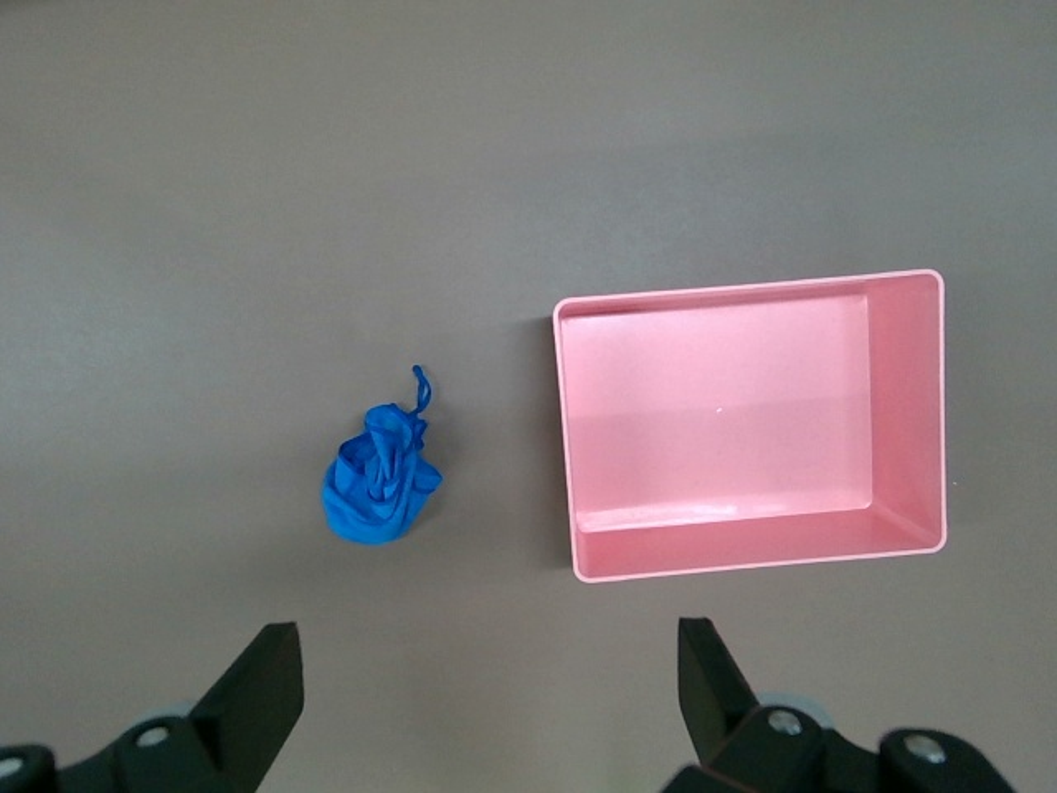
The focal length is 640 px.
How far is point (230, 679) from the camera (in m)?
0.122
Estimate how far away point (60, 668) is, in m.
0.655
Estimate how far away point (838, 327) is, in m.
0.611
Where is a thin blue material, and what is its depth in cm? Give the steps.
Position in the image: (380, 483)
Endpoints: (358, 436), (434, 489)
Size in pixels = √((434 − 358)² + (489 − 436)²) = 93 px
Real size ≈ 8.6 cm
Distance from the camera = focal length × real size / size in pixels = 640 × 8.6 / 93 = 59.2 cm
